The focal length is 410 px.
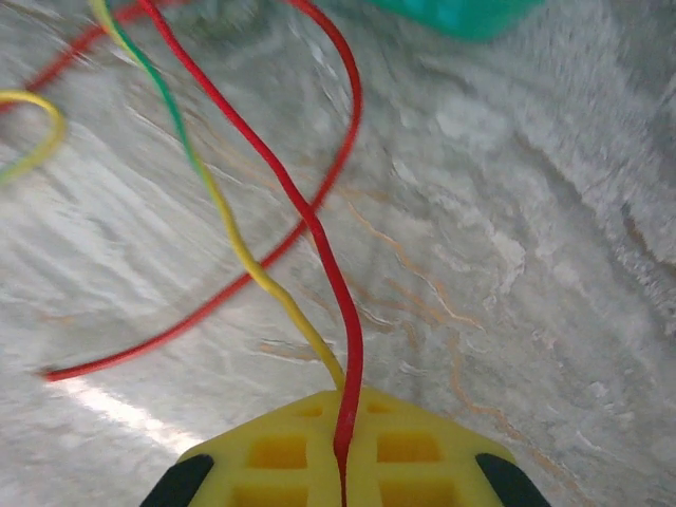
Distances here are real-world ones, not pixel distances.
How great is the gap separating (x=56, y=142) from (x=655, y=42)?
0.20m

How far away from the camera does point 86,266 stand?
0.14m

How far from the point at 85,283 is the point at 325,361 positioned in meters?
0.08

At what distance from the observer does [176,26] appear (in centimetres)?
13.9

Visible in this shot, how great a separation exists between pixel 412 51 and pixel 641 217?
91 millimetres

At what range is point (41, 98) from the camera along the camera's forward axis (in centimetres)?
13.8

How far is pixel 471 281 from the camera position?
0.427ft

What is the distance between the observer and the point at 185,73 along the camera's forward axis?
0.14 meters

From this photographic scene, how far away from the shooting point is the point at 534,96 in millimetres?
133

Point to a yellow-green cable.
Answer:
(227, 226)

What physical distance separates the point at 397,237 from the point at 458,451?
0.252 feet

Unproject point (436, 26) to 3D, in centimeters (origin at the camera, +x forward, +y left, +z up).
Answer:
(13.0, -3.1, 7.2)

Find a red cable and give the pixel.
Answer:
(318, 233)

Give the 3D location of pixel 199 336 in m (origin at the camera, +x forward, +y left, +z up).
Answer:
(0.132, 0.045, -0.026)

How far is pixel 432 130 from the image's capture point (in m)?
0.13

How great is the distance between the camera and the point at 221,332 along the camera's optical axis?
0.13m
